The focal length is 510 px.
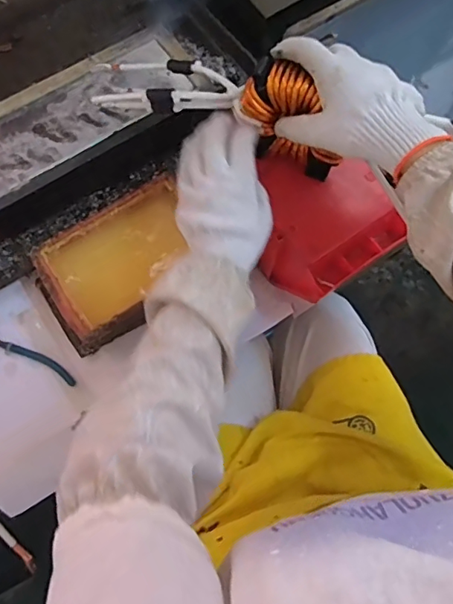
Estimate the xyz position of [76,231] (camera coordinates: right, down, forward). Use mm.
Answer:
(-181, -85, 600)

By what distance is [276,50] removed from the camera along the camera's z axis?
1.528ft

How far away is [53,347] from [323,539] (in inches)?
16.71

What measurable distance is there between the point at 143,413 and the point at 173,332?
0.07 metres

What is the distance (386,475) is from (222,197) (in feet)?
1.15

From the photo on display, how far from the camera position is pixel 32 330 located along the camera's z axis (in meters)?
0.61

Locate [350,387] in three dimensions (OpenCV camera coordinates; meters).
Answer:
(0.148, 0.100, 0.638)

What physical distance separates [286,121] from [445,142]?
5.65 inches

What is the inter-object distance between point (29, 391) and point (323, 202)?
0.40 meters

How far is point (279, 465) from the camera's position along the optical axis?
550 millimetres

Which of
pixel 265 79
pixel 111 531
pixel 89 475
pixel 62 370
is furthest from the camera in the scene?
pixel 62 370

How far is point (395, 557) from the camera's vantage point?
0.26 meters

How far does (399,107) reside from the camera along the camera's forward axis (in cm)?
41.8

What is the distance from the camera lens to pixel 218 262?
1.472ft

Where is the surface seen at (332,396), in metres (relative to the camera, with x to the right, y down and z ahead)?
(0.126, 0.111, 0.636)

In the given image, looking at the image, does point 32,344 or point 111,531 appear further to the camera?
point 32,344

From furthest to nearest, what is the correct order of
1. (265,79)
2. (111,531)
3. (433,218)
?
(265,79) → (433,218) → (111,531)

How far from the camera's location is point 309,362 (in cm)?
69.3

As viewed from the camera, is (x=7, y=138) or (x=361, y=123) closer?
(x=361, y=123)

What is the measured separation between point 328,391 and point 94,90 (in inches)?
18.78

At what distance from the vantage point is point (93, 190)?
2.241ft

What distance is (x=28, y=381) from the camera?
601 millimetres

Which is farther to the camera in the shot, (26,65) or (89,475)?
(26,65)
